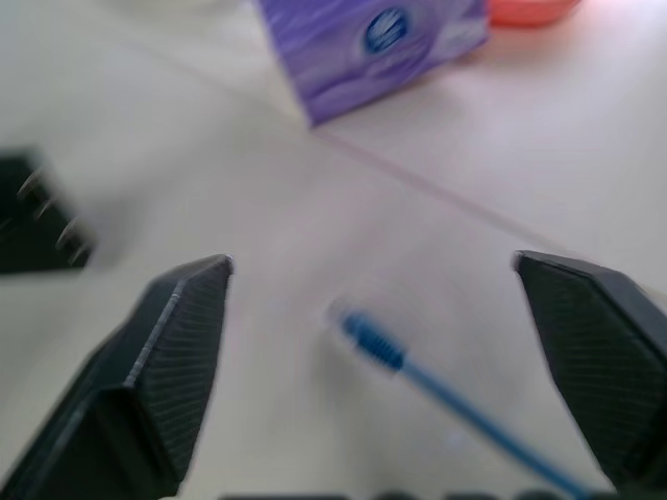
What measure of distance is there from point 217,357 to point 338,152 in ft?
0.53

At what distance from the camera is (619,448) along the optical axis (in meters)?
0.07

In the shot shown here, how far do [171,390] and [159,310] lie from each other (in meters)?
0.01

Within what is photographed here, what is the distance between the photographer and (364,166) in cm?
21.8

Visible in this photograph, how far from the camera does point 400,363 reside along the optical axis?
13.7 cm

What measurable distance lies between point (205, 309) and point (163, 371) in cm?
1.9

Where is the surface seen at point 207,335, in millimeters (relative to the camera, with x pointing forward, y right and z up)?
(82, -24, -17)

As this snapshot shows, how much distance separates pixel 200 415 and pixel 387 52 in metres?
0.21

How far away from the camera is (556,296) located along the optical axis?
0.08 meters

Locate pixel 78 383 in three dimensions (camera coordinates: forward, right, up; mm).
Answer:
(57, -35, -19)

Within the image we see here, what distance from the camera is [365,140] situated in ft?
0.75

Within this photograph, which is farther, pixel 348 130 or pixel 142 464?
pixel 348 130

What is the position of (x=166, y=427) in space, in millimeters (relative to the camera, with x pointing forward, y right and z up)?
(63, -25, -27)

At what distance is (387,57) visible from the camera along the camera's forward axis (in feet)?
0.74

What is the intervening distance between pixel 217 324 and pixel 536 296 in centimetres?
7.0

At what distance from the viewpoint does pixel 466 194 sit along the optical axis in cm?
20.0

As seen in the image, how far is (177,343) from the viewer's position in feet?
0.23

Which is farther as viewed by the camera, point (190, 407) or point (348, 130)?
point (348, 130)

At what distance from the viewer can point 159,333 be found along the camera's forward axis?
0.210ft

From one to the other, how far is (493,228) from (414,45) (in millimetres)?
115

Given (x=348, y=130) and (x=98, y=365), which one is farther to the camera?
(x=348, y=130)
